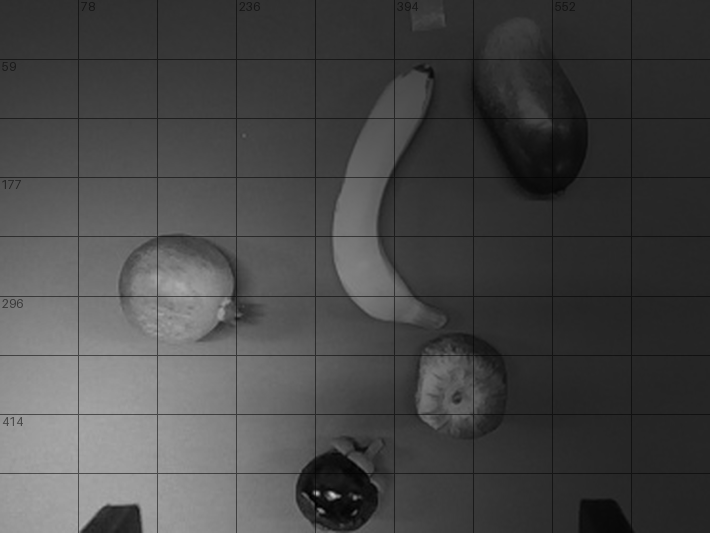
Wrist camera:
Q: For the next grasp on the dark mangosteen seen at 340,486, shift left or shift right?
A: left
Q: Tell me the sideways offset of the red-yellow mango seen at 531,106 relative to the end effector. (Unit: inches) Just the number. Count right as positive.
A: 3
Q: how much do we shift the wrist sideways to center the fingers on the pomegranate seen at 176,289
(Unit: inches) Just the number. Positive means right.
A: -6
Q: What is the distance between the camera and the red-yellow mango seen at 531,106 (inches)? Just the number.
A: 19
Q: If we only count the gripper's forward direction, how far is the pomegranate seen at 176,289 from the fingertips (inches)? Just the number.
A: 13
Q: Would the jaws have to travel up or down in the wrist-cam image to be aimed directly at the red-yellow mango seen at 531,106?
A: up
